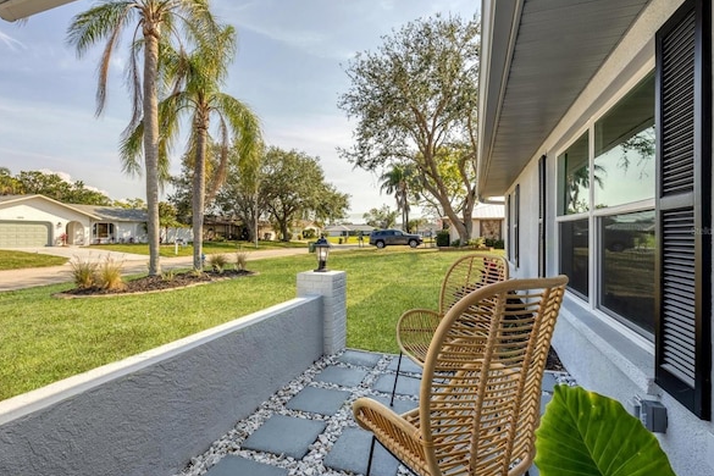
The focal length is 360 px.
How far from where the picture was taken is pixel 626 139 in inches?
95.2

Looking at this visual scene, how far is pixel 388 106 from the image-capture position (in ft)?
53.4

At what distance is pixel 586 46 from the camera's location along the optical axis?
7.29 ft

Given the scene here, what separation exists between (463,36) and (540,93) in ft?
47.4

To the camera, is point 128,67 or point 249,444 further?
point 128,67

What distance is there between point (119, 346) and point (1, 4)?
3.38m

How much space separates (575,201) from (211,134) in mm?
9438

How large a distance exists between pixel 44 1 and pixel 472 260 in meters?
3.55

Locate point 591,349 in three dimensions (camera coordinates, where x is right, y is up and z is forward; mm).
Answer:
(1676, -800, 2669)

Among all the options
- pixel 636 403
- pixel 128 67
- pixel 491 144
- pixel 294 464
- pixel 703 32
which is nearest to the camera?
pixel 703 32

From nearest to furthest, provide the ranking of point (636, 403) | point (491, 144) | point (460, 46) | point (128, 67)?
point (636, 403) < point (491, 144) < point (128, 67) < point (460, 46)

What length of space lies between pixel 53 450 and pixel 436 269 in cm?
1121

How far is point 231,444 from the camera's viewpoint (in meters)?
2.22

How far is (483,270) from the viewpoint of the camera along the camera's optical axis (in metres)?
3.51

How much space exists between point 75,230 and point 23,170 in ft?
57.0

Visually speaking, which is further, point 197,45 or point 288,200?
point 288,200

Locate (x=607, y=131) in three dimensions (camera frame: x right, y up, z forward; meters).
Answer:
(1.86, 0.80, 2.74)

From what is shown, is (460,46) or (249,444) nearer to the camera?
(249,444)

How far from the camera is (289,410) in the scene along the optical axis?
2647 millimetres

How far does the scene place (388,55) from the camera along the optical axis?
15.7 meters

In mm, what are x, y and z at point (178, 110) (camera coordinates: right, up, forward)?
(-4839, 3457, 9522)

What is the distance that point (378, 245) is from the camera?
82.7 feet

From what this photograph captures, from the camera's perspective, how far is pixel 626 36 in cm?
208
